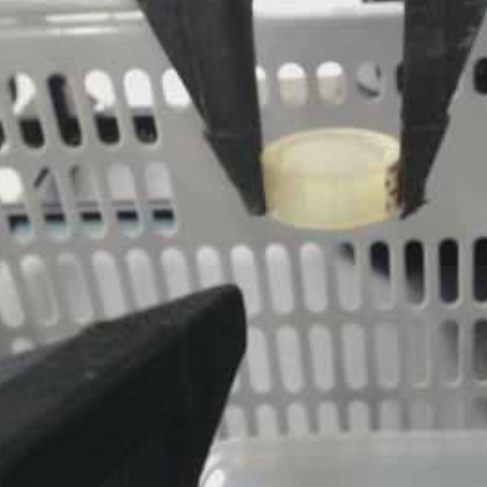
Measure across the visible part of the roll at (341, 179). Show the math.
Physical size ≈ 3.2 cm
Endpoints: (264, 179), (398, 179)
Size in pixels = 398 − 264 = 134 px
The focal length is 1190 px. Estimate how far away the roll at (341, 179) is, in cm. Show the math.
Depth = focal length × physical size / size in pixels = 1190 × 3.2 / 134 = 28.4 cm
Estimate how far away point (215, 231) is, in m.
0.41
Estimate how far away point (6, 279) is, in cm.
41.9
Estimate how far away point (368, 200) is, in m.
0.29
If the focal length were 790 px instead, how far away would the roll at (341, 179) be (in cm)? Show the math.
Depth = focal length × physical size / size in pixels = 790 × 3.2 / 134 = 18.9 cm
